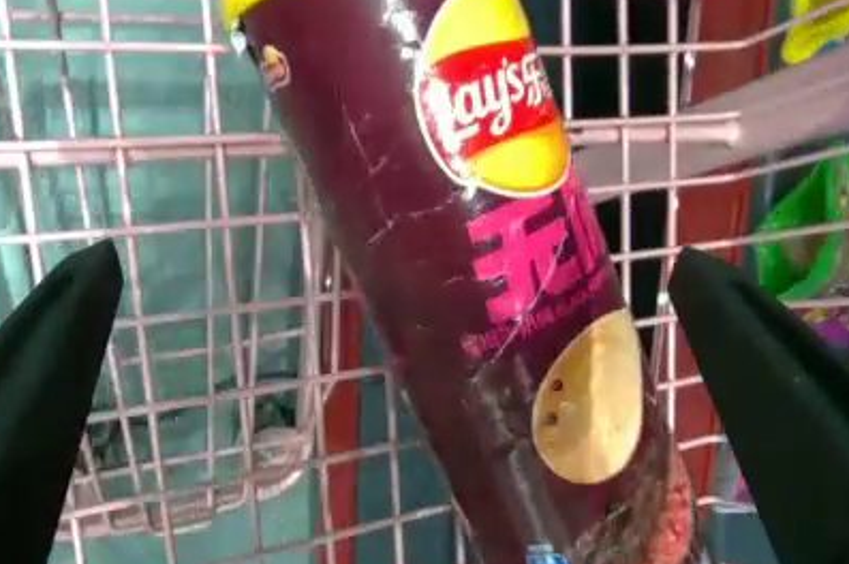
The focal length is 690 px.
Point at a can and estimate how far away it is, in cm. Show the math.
Pixel: (520, 268)
Edge pixels: (381, 333), (607, 253)
Apparent span = √((607 − 381)² + (333 − 253)²) = 240 px
Physical span ≈ 5.9 cm
Depth = focal length × physical span / apparent span = 690 × 5.9 / 240 = 17.0 cm
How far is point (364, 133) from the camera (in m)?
0.155
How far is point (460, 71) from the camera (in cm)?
15.0
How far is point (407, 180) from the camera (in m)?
0.155
